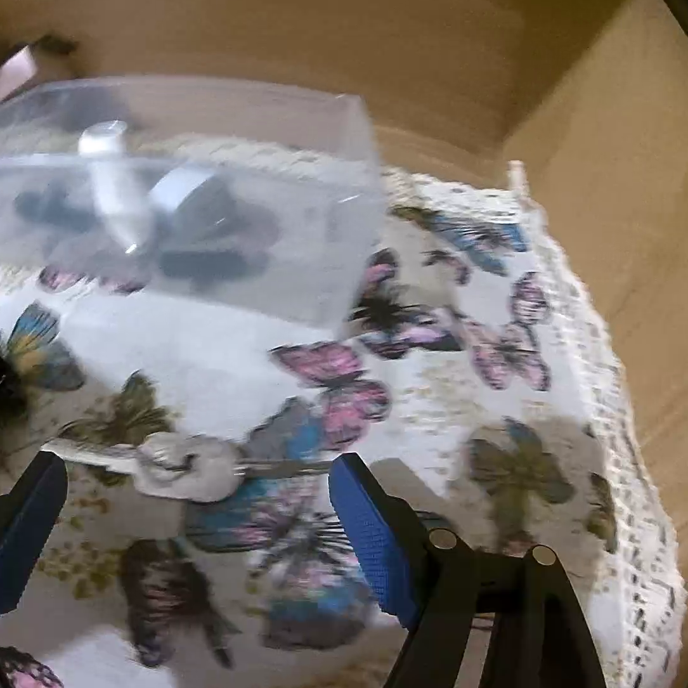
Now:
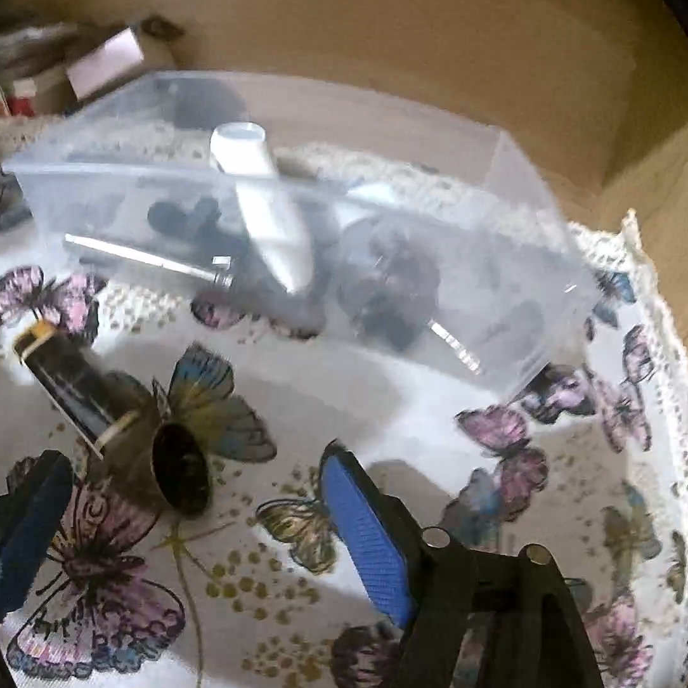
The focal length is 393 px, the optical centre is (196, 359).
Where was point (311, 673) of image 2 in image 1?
[100, 582]
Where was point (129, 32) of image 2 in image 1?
[25, 50]
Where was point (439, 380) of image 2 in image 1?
[258, 319]
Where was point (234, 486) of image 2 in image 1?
[45, 411]
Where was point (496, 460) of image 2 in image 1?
[319, 390]
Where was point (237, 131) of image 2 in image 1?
[103, 127]
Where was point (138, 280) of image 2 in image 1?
[5, 258]
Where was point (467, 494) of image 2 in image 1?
[279, 421]
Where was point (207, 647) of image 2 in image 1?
hidden
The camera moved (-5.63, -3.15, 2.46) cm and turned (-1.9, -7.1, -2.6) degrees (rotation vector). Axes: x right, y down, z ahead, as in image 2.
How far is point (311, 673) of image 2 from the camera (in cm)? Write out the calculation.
Match in image 1: (100, 582)
Lens distortion: too large to triangulate
Depth by eye ≈ 9.0 cm
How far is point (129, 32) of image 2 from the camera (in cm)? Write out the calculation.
Match in image 1: (25, 50)
Lens distortion: too large to triangulate
Depth by eye ≈ 22.5 cm
